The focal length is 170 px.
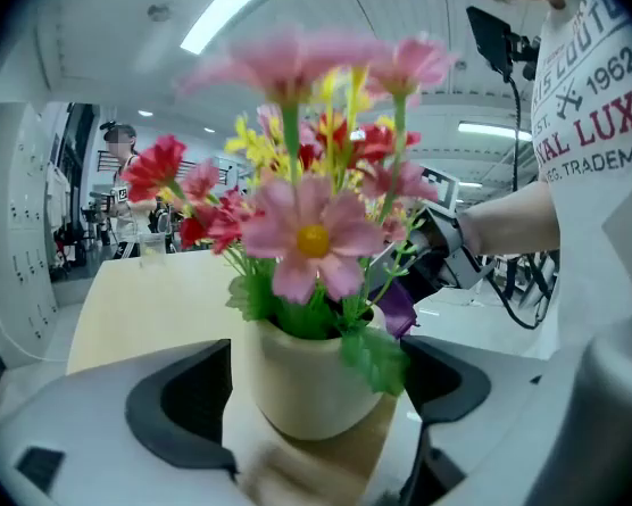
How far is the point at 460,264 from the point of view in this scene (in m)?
0.17

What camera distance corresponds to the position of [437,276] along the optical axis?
19.7cm

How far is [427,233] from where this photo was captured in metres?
0.18

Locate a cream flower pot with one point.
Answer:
[308, 383]

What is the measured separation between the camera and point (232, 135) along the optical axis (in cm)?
308.5

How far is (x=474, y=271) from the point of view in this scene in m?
0.17

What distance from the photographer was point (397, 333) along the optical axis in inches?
6.75

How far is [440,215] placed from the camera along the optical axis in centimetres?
17.4

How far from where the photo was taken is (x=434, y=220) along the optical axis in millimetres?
170
